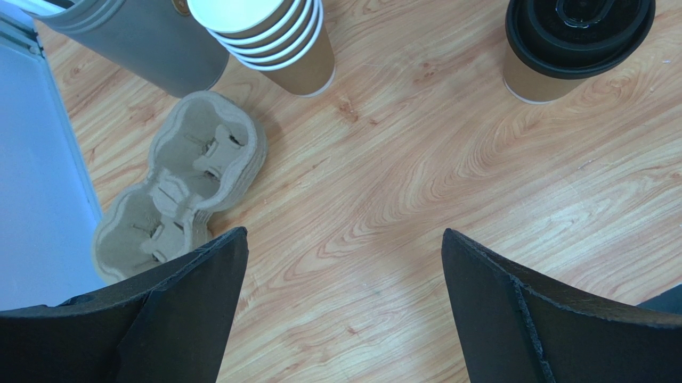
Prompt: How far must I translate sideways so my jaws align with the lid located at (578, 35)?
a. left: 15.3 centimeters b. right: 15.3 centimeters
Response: b

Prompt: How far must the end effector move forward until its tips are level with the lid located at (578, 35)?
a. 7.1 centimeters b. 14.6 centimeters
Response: b

